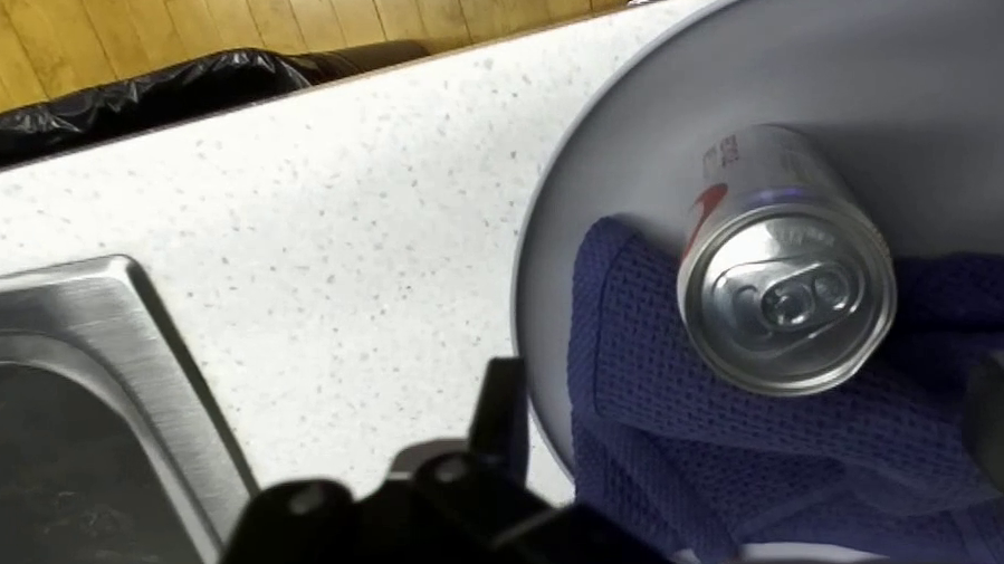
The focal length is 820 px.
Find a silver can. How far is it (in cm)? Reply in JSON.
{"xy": [787, 295], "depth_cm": 21.1}
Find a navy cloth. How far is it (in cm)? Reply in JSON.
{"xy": [723, 468], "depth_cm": 35.0}
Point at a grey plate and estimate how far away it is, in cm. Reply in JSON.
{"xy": [991, 111], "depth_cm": 28.8}
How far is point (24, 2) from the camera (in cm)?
117.1
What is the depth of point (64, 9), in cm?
116.9
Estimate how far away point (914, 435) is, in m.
0.239
